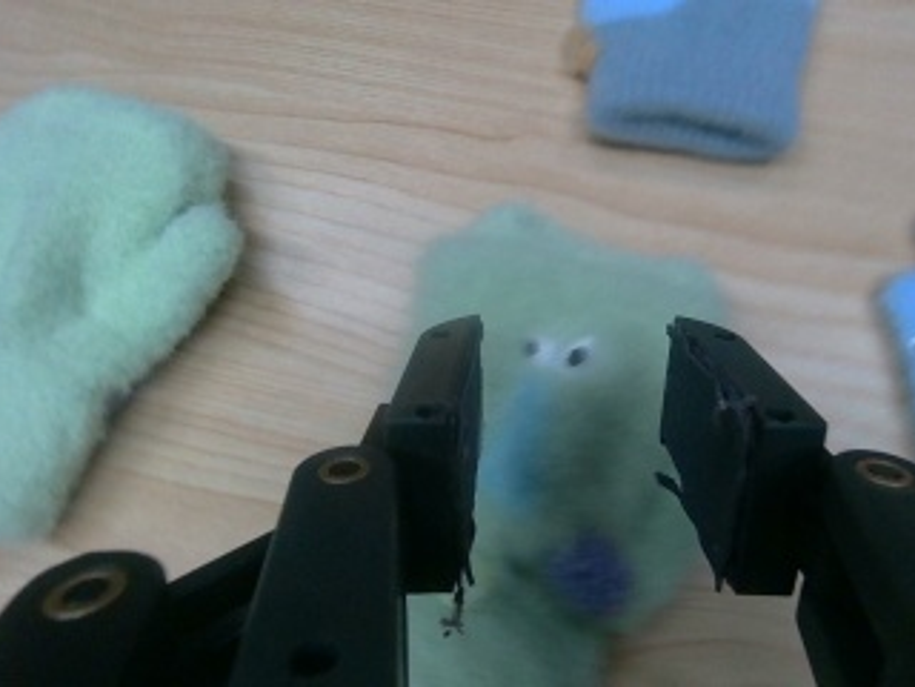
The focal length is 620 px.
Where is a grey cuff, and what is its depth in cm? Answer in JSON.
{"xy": [701, 67], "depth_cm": 17.4}
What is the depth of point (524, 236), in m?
0.17
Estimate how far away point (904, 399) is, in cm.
14.7
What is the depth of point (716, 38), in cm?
18.0
